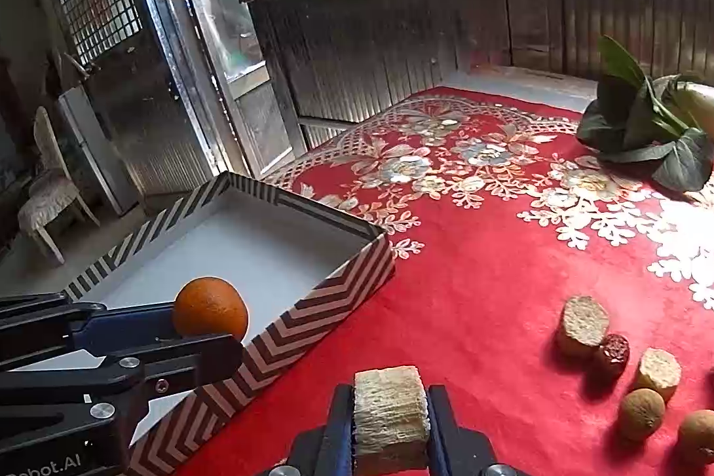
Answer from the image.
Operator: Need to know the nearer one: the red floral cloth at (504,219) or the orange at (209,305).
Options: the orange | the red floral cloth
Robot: the orange
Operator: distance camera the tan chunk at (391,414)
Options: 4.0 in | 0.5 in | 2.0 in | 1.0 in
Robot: 4.0 in
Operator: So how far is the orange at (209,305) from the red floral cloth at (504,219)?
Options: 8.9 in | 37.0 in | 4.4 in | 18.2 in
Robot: 8.9 in
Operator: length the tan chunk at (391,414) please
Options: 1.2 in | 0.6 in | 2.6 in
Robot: 1.2 in
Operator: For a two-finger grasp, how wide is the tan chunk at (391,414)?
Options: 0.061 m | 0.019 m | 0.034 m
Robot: 0.019 m
